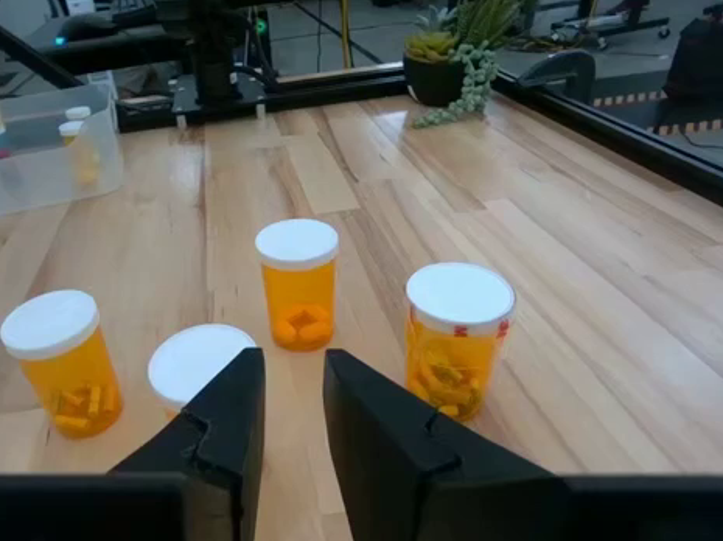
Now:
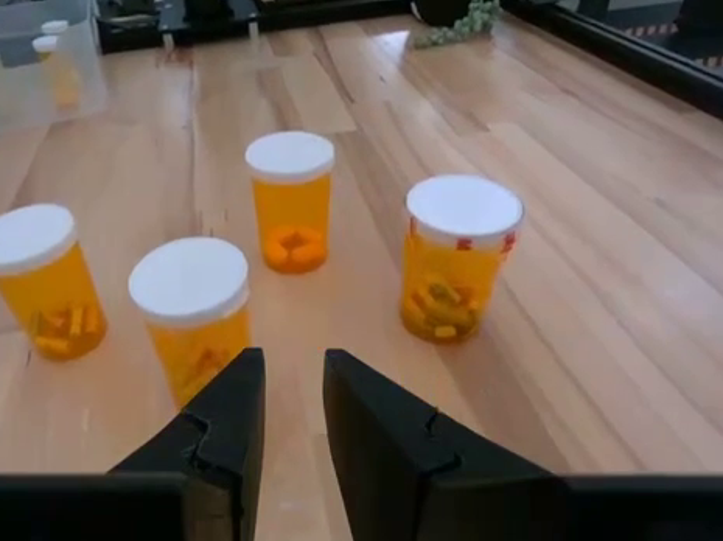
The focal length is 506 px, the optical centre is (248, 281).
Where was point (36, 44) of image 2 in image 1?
[61, 129]
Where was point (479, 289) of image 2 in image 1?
[479, 370]
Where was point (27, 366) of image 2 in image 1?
[46, 442]
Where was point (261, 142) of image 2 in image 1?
[270, 229]
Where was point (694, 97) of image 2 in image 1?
[677, 175]
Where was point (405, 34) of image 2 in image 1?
[403, 115]
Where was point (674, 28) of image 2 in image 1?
[662, 95]
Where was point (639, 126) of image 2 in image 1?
[628, 203]
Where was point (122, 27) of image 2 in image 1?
[138, 109]
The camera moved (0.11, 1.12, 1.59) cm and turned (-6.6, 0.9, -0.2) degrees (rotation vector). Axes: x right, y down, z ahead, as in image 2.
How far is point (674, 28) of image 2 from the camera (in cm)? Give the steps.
Same point in image 1: (662, 95)
Lens distortion: small
With the camera's turn undone = (662, 95) rotated by (6.6, -0.9, 0.2) degrees = (670, 30)
Disparity in x = 670 - 674 = -4 px, too small to triangulate
Depth ≈ 316.3 cm
